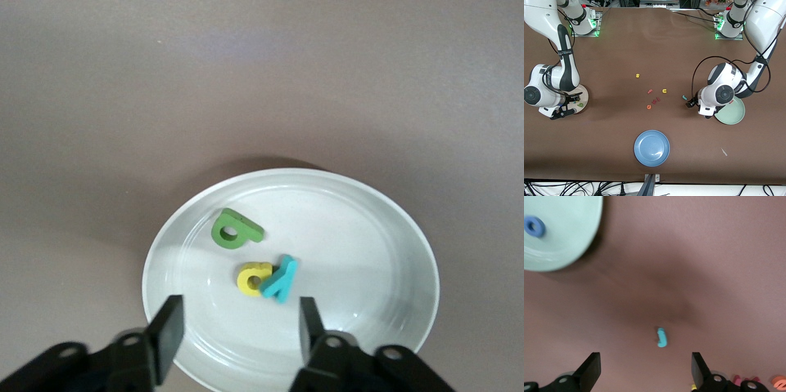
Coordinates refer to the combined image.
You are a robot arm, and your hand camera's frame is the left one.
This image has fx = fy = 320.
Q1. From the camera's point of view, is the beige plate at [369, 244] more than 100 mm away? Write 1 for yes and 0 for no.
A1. 1

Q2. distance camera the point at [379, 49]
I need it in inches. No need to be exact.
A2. 7 in

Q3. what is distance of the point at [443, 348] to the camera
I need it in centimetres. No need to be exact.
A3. 25 cm

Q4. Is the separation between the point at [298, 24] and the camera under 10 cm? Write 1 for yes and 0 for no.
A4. 0

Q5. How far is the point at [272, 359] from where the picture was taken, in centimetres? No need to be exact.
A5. 26 cm

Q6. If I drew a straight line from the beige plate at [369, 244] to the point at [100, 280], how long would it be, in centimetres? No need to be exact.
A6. 20 cm

